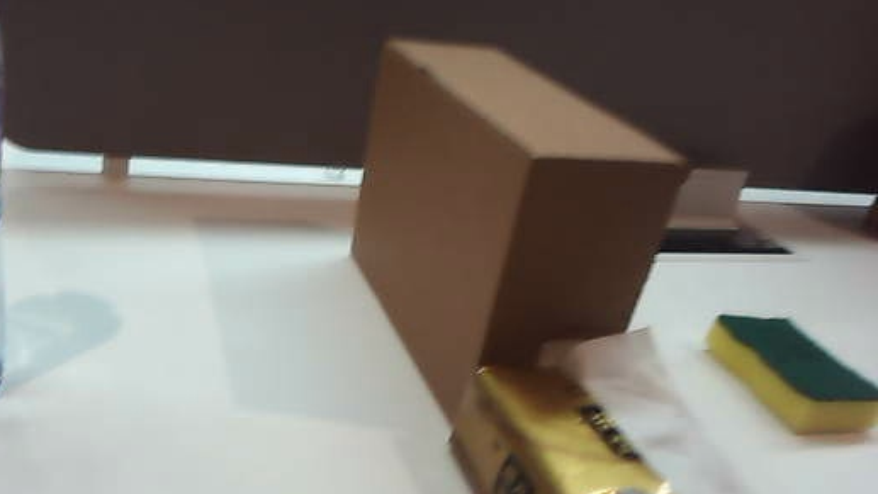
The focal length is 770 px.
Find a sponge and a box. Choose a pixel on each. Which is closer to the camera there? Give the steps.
Sponge: at (819, 396), depth: about 50.7 cm
Box: at (513, 207), depth: about 38.2 cm
Depths: 38.2 < 50.7
Closer to the camera: box
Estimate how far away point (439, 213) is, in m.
0.466
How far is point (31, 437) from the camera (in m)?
0.390
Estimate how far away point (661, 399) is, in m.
0.404
